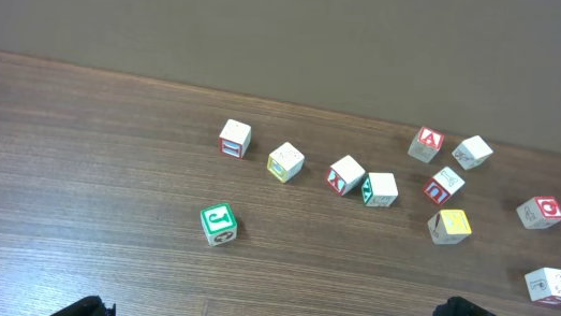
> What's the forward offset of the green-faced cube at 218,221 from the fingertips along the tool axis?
It's 23.2 cm.
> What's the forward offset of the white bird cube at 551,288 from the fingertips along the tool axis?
It's 20.7 cm.
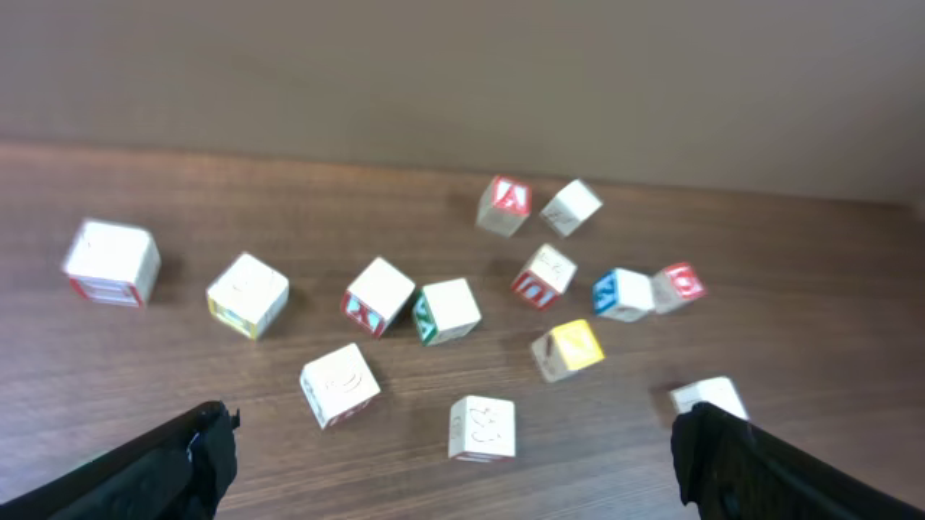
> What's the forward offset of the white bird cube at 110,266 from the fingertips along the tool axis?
It's 13.5 cm.
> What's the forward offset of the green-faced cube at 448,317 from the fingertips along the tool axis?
It's 16.8 cm.
